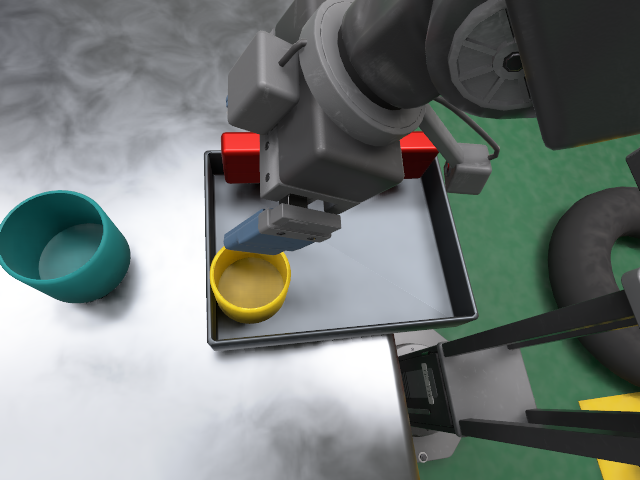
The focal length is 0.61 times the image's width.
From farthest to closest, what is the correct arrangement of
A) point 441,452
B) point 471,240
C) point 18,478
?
point 471,240 → point 441,452 → point 18,478

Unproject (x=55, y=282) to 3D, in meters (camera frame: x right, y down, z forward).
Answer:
(-0.212, 0.034, 0.319)

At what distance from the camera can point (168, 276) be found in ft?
1.327

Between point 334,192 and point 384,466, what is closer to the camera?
point 334,192

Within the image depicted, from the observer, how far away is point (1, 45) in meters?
0.475

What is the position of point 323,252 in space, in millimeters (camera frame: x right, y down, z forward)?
(4, 14, 436)

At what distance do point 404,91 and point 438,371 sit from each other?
72.3 centimetres

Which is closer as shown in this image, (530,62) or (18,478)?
(530,62)

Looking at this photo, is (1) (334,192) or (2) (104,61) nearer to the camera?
(1) (334,192)

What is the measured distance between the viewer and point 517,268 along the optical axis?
139.0 centimetres

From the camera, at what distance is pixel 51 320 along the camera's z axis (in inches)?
14.69

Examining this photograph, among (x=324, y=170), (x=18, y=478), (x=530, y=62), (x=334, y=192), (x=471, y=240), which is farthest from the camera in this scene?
(x=471, y=240)

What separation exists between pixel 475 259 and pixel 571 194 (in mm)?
531

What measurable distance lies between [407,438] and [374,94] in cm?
33.7

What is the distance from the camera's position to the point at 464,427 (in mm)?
703

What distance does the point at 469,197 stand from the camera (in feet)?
4.824

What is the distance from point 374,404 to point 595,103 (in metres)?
0.349

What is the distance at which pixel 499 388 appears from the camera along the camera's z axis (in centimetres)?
75.8

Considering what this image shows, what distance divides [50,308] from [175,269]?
11.7 centimetres

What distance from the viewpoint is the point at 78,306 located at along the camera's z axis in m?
0.381

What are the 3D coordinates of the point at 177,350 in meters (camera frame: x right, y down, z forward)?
(-0.136, 0.106, 0.380)

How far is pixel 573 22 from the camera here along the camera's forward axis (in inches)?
3.37

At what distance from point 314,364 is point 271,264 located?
0.361ft
